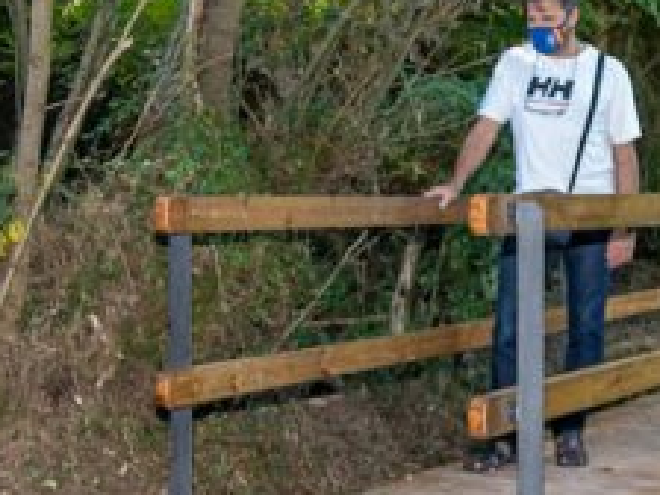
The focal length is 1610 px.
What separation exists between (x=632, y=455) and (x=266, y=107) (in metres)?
2.21

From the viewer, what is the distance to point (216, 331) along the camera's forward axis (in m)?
6.65

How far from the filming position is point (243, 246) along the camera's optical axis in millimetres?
6715

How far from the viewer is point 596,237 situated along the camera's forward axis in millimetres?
5940

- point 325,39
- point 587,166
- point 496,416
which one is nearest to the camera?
point 496,416

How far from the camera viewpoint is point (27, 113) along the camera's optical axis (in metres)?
6.40

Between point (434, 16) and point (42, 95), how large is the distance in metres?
1.90

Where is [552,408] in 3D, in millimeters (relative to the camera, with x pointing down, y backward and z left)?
(485, -4807, -672)

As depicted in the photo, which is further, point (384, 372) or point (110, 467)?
point (384, 372)

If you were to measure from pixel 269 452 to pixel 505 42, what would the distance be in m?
3.08

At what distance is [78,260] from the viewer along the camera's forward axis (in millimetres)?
6366

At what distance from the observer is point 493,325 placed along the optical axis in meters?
6.27

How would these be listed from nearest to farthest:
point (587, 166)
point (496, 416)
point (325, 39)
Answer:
1. point (496, 416)
2. point (587, 166)
3. point (325, 39)

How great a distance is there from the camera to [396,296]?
762 centimetres

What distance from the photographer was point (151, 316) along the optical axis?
6.47 metres

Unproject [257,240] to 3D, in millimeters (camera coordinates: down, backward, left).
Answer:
(-29, -6726, 296)

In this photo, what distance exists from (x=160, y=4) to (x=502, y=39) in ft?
6.04

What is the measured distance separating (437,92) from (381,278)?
0.98 m

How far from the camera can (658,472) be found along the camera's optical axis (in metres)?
6.16

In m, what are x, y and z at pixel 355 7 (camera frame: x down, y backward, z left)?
(-1.06, -7.17, -0.12)

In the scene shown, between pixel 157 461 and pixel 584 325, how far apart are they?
1771 mm

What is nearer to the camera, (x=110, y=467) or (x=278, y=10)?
(x=110, y=467)

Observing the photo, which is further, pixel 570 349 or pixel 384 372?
pixel 384 372
